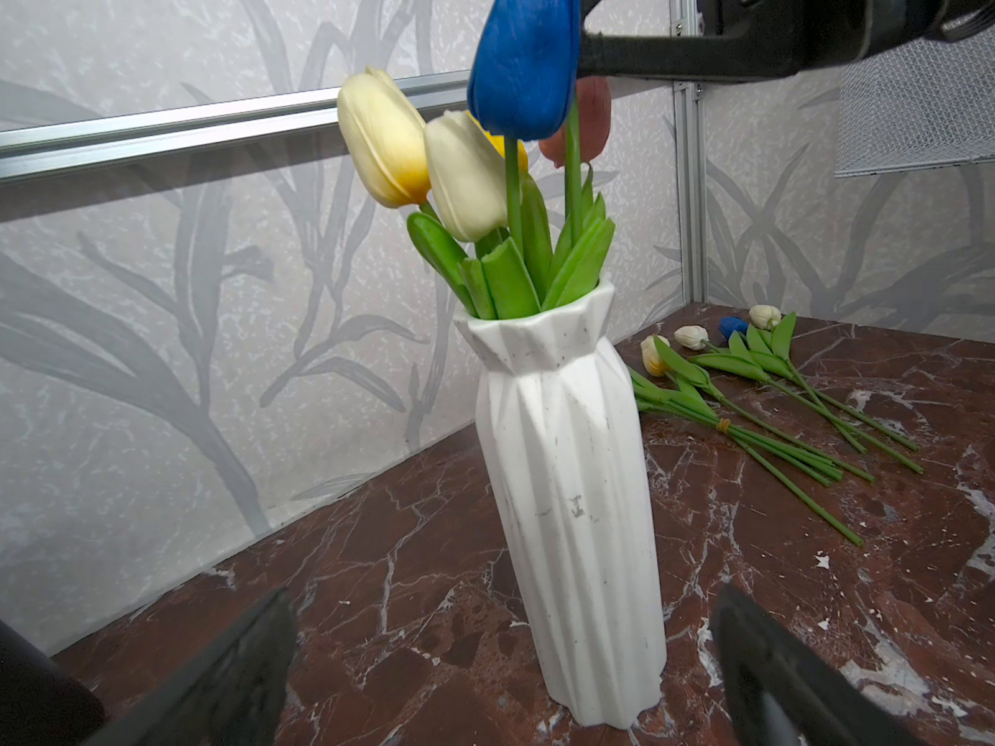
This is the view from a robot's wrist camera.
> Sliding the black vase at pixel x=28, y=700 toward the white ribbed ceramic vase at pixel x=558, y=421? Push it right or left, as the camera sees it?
right
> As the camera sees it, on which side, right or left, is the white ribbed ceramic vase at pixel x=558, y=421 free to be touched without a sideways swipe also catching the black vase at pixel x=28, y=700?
right
